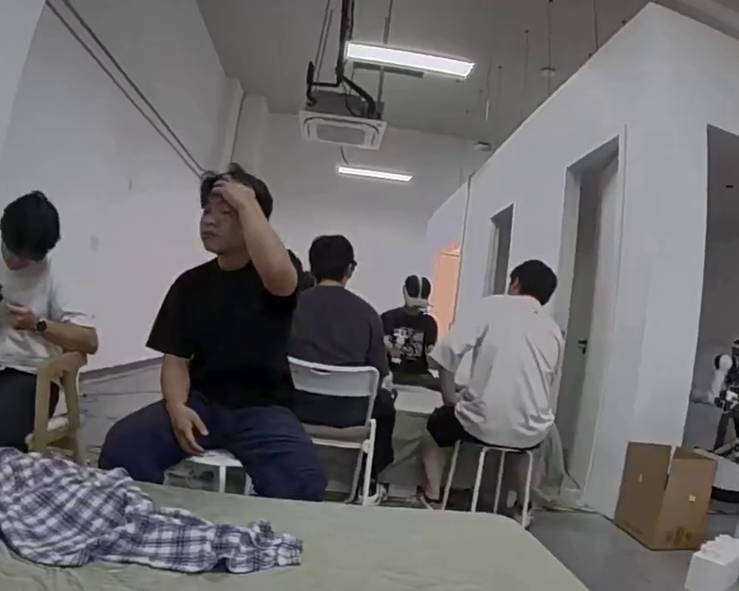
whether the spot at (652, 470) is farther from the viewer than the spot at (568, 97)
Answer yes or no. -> no
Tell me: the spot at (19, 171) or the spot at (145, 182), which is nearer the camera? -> the spot at (19, 171)
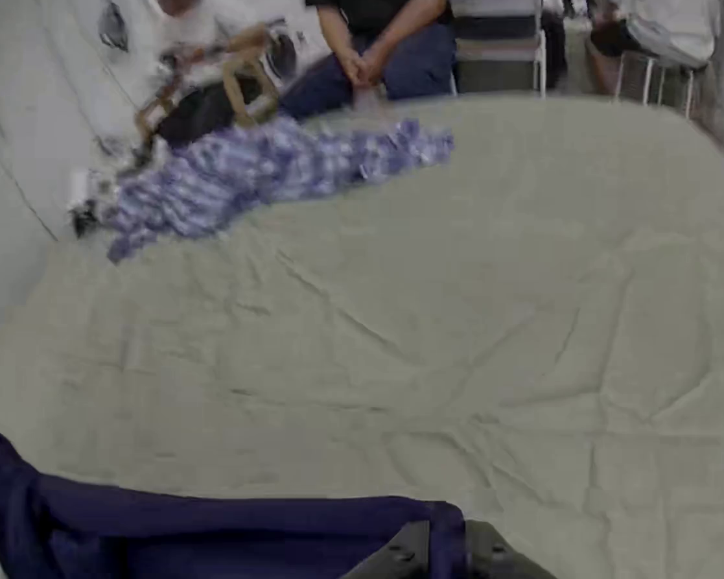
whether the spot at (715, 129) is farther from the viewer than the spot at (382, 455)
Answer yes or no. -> yes
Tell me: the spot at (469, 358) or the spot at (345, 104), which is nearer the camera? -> the spot at (469, 358)
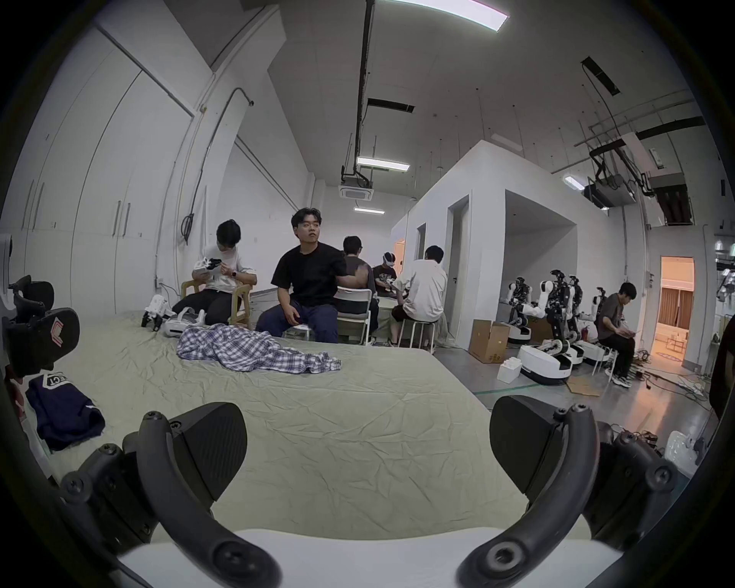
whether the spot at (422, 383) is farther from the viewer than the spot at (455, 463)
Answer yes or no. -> yes
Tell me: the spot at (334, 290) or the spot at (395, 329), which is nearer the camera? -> the spot at (334, 290)
